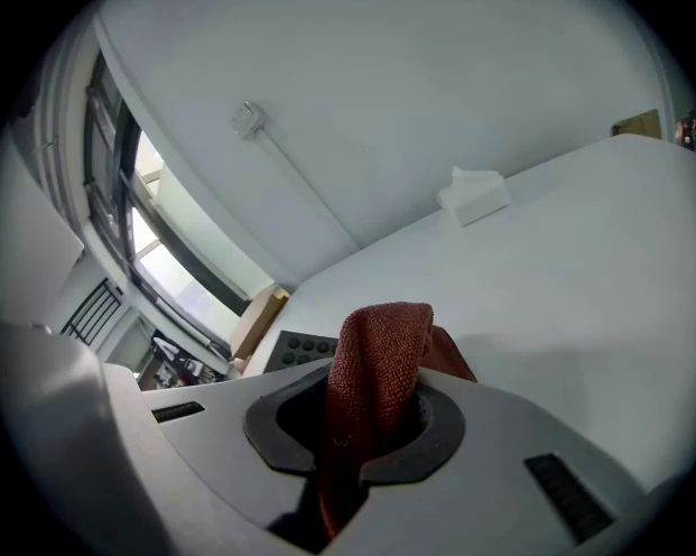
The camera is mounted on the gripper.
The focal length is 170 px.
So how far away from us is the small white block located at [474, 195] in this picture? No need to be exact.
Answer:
Around 20 cm.
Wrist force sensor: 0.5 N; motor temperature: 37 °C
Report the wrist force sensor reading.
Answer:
0.5 N
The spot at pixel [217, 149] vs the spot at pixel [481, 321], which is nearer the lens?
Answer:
That's the spot at pixel [481, 321].
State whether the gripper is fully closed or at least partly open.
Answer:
At least partly open
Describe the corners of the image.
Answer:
Dark, from the fisheye lens
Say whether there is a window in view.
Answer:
Yes, there is.
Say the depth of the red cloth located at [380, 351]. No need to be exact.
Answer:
Approximately 7 cm.
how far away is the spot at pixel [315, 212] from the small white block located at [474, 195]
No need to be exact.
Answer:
Estimated: 40 cm.
